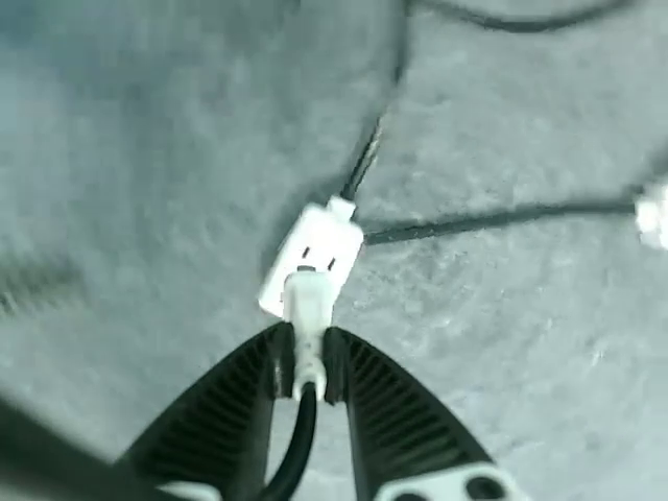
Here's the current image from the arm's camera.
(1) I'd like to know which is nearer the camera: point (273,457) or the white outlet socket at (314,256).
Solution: white outlet socket at (314,256)
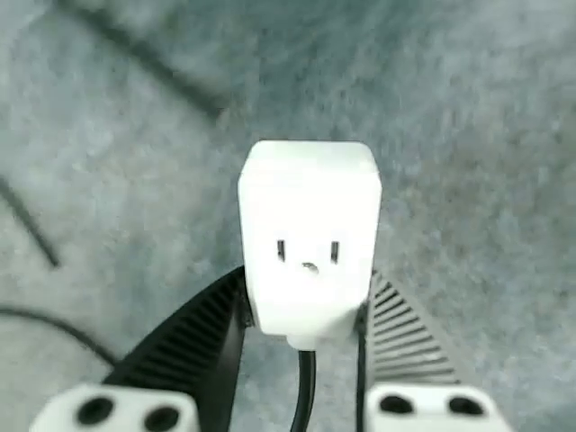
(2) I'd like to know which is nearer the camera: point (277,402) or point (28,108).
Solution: point (28,108)
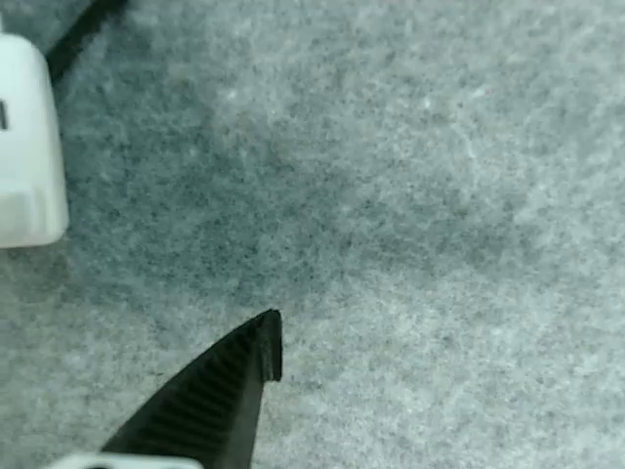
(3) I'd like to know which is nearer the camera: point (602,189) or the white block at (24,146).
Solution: white block at (24,146)
